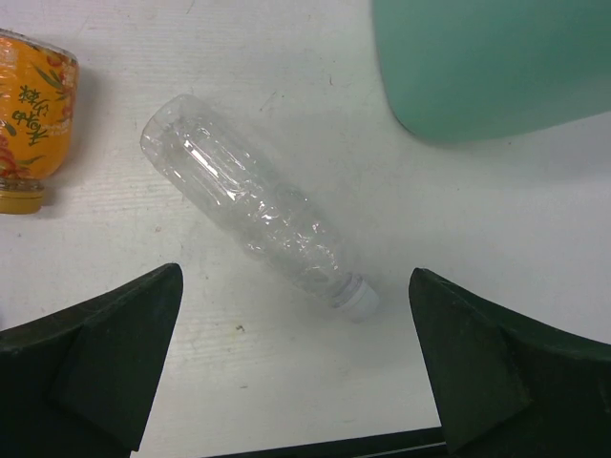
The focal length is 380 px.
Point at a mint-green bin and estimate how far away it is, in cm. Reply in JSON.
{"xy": [475, 69], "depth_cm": 20.4}
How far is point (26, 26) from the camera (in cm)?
29.2
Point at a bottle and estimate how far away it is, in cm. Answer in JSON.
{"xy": [39, 72], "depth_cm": 23.6}
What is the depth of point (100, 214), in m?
0.299
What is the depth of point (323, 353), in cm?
32.3
